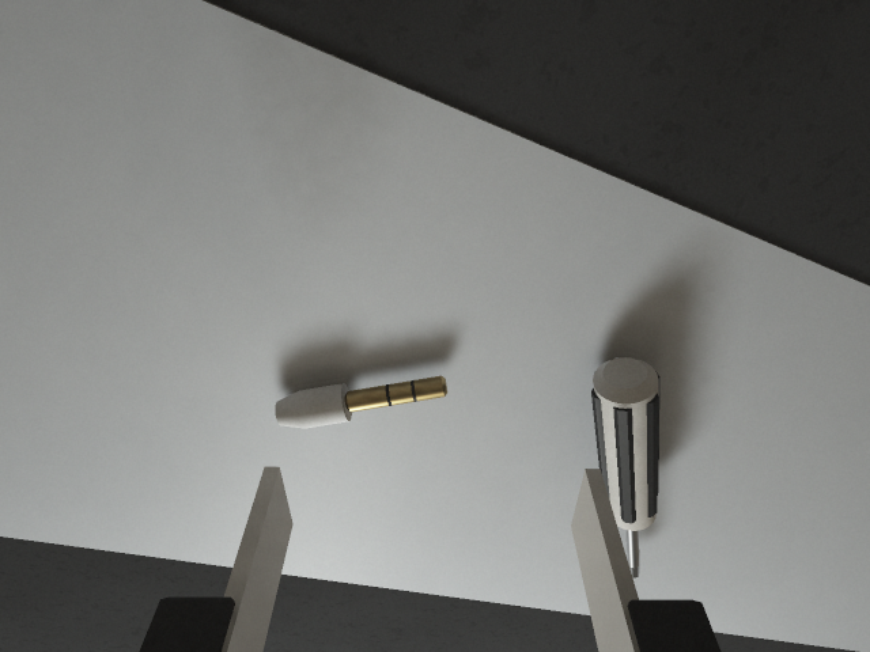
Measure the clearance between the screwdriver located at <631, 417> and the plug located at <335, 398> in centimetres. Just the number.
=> 4
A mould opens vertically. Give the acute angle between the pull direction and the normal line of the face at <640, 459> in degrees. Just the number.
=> 7
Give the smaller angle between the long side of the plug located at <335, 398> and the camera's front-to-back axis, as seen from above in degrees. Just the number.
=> 84
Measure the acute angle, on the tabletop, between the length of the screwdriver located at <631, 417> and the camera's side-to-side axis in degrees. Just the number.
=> 76
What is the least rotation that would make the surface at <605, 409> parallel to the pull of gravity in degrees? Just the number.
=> 39
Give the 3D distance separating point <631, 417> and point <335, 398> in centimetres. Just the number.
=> 8
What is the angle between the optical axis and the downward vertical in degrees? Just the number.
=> 41
